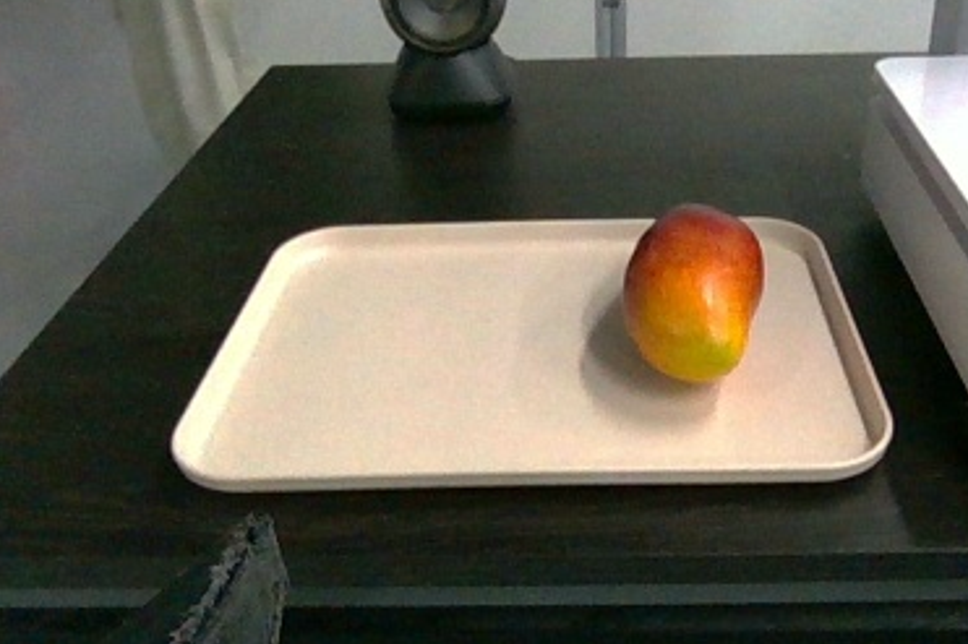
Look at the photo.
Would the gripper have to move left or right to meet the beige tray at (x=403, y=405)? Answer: Left.
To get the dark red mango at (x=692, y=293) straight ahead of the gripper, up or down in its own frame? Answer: Down.
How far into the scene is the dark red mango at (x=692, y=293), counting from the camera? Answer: About 45.4 cm.
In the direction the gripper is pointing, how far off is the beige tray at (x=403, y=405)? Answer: About 30.8 cm.
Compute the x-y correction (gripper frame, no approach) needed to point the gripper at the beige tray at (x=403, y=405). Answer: Left by 9.7 cm, then down by 21.4 cm.
